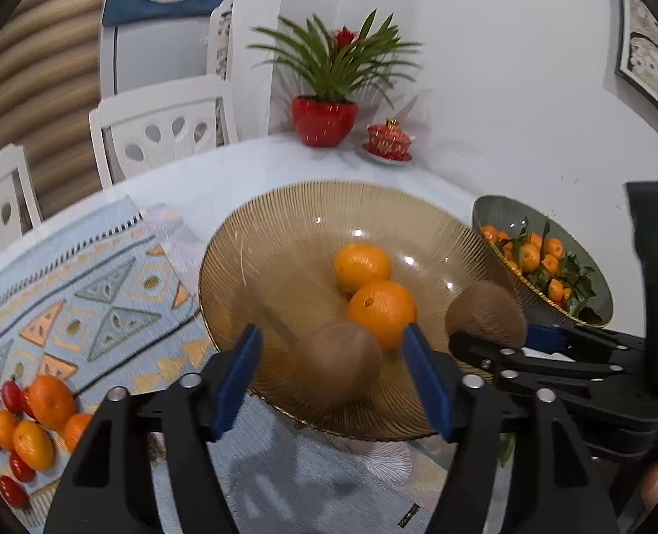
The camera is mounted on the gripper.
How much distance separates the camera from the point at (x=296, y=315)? 23.7 centimetres
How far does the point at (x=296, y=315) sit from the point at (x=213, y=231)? 16.4 centimetres
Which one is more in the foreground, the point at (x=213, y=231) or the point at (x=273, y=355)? The point at (x=273, y=355)
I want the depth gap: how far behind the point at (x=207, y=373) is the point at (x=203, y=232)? 22.9 centimetres
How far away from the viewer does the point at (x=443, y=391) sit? 7.1 centimetres
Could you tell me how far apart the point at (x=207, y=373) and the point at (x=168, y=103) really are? 64.4 centimetres
